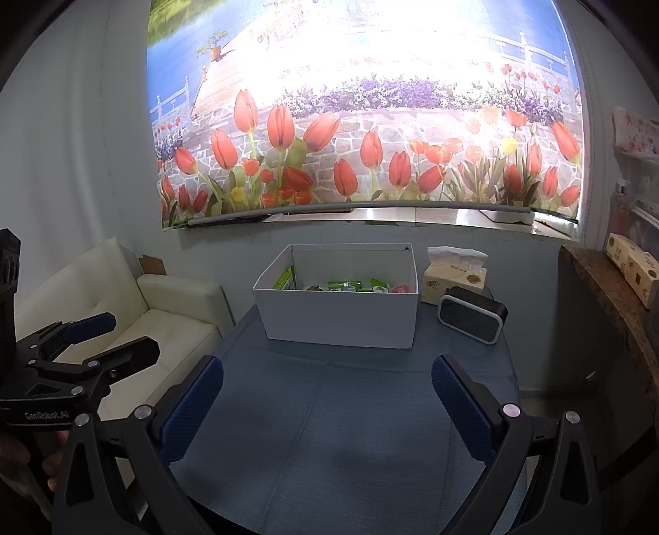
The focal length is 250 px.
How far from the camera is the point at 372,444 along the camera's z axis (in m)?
0.287

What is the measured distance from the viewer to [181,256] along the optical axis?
1.017m

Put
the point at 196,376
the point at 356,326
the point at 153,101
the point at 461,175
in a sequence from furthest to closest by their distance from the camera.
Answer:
1. the point at 153,101
2. the point at 461,175
3. the point at 356,326
4. the point at 196,376

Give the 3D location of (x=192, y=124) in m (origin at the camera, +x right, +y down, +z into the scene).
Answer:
(-0.431, -0.520, 0.617)

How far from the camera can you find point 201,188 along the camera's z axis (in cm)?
73.4

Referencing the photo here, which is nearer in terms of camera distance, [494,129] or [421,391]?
[421,391]

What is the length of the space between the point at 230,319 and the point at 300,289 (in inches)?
23.34

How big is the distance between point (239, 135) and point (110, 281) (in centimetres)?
97.4

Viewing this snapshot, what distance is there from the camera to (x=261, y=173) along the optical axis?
2.175 feet

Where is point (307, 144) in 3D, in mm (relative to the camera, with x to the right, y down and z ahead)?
(-45, -366, 590)

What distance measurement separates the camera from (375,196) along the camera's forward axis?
630 millimetres

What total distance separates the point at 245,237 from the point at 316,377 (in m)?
0.606

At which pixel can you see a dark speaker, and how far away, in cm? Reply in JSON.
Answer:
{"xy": [472, 315], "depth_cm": 40.6}

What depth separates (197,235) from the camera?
0.919 metres

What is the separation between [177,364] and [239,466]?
69.0cm

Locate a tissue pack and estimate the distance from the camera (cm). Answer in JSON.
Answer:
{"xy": [455, 276], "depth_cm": 47.3}

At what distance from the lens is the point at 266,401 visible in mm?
367

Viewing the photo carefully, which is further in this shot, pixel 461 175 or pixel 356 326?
pixel 461 175

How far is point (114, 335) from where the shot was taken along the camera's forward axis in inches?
36.55

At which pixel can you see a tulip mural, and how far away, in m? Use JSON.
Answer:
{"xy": [363, 124], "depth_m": 0.528}
